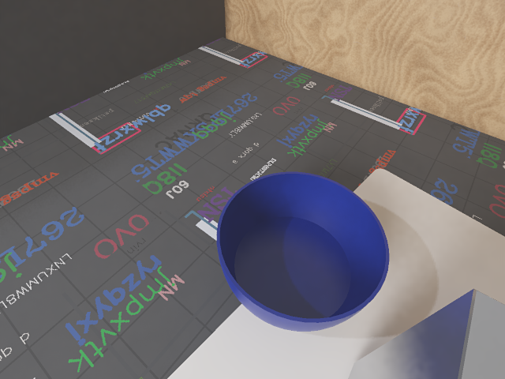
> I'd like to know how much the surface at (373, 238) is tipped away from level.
86°
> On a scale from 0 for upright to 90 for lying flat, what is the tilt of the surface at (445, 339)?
0°
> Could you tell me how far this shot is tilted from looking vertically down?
41°
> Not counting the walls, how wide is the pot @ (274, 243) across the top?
15.4 cm
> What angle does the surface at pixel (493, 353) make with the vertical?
90°
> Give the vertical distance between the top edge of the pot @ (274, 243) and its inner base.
6.6 cm
